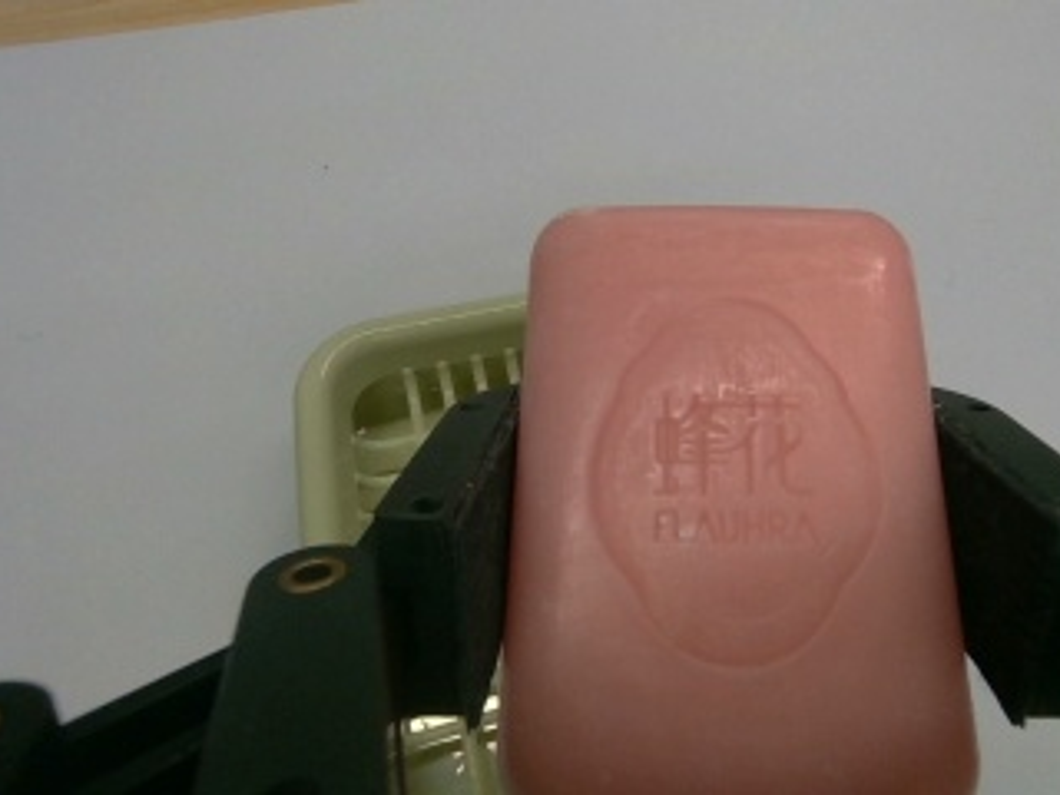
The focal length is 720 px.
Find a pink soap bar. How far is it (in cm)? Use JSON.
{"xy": [733, 660], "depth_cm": 7.4}
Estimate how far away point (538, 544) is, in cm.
7.9
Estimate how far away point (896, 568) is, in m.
0.08
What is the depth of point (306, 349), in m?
0.20
